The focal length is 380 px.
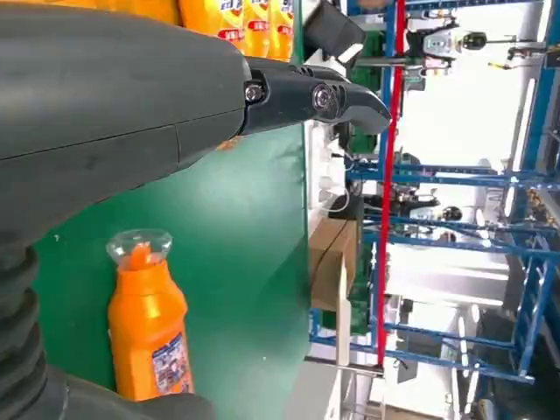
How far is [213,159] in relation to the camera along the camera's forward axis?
56.8cm

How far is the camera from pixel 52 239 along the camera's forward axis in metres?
0.326

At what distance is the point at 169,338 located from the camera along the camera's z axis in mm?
387

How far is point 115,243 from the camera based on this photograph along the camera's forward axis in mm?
373

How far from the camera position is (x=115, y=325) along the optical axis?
37.6 cm
